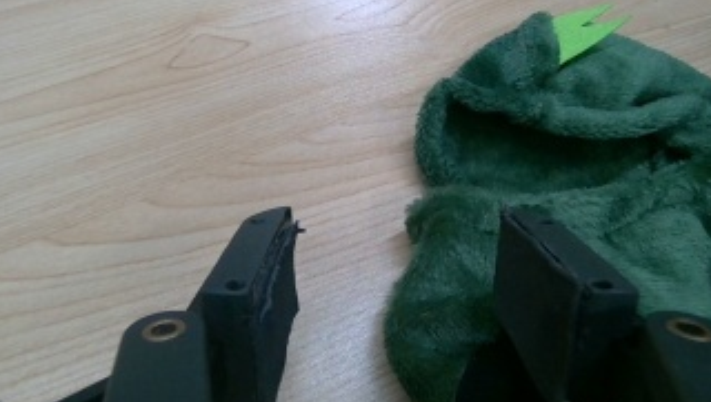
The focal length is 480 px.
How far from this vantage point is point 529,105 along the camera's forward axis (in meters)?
0.151

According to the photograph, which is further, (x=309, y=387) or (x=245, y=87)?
(x=245, y=87)

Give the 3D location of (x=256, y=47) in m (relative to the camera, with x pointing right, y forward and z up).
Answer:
(-0.038, 0.185, 0.058)

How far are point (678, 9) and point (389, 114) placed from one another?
0.155 metres

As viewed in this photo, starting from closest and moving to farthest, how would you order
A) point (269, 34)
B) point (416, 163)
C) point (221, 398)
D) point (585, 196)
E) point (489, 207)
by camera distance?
point (221, 398) → point (489, 207) → point (585, 196) → point (416, 163) → point (269, 34)

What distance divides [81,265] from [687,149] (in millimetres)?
190

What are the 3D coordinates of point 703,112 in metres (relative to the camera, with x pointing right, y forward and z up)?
(0.114, 0.160, 0.029)

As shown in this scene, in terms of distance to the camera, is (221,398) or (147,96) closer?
(221,398)

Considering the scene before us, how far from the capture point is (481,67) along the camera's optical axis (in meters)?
0.169

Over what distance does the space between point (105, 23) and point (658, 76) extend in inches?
7.86

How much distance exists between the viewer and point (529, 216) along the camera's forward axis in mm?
92

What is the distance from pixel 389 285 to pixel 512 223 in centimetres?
5.9

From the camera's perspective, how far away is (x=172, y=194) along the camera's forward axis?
0.150 meters

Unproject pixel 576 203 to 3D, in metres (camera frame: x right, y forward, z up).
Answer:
(0.064, 0.141, -0.001)

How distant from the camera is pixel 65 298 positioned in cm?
13.0

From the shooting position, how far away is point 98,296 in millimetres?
132

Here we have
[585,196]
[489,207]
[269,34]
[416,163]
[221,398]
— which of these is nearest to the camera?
[221,398]

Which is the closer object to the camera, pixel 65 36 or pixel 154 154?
pixel 154 154

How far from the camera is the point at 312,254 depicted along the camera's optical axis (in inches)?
5.70

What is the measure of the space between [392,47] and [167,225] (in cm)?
10.9

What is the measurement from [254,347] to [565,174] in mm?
126

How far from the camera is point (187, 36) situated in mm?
184

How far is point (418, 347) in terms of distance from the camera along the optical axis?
0.382ft
